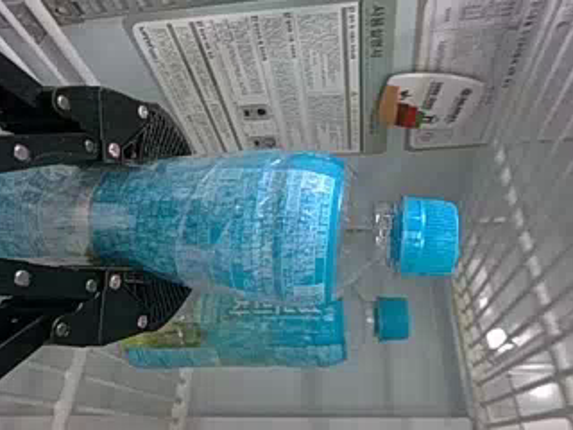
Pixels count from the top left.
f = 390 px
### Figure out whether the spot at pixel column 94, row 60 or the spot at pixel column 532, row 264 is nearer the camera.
The spot at pixel column 532, row 264.

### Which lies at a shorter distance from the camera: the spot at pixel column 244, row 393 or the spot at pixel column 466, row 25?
The spot at pixel column 466, row 25.

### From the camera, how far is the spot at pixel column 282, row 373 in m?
0.405 m.

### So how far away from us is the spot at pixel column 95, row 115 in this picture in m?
0.132 m.

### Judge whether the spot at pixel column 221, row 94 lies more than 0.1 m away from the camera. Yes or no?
Yes.

